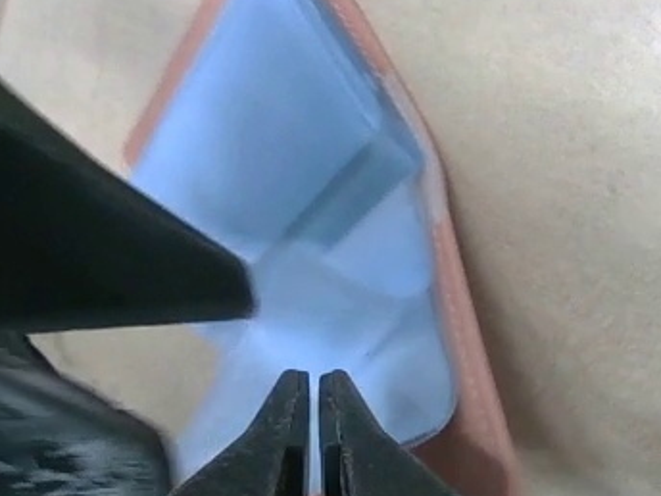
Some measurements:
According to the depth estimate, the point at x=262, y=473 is 3.5 inches from the camera.
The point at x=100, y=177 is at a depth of 6.2 inches.
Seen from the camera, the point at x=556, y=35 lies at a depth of 5.7 inches.
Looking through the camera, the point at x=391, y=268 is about 6.3 inches away.
